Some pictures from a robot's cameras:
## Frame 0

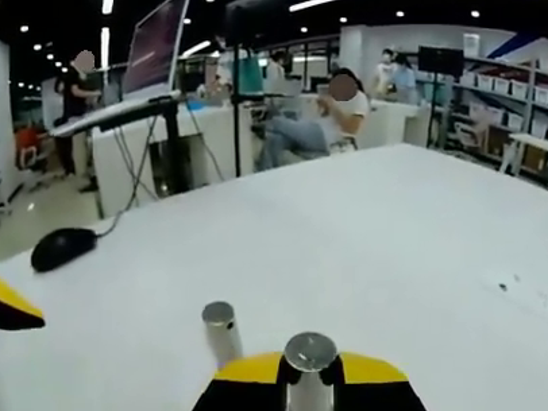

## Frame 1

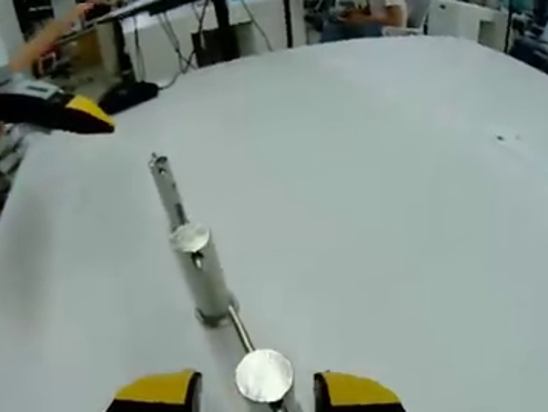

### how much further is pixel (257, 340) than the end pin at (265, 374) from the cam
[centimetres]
about 6.9cm

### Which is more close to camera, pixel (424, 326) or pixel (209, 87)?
pixel (424, 326)

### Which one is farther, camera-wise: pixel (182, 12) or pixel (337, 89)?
pixel (182, 12)

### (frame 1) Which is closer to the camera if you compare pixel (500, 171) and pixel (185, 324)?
pixel (185, 324)

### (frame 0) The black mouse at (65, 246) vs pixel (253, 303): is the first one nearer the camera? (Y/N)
N

